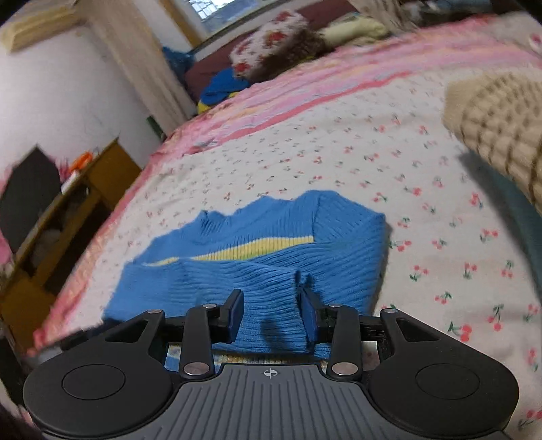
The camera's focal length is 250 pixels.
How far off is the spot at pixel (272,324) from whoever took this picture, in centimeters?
about 17.3 centimeters
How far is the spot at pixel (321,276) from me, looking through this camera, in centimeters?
about 19.1 centimeters
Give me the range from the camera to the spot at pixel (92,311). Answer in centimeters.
about 40.0 centimeters
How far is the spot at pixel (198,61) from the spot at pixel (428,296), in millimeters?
about 2553 millimeters
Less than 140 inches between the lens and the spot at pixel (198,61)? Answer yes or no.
yes
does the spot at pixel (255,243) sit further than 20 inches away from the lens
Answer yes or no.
no
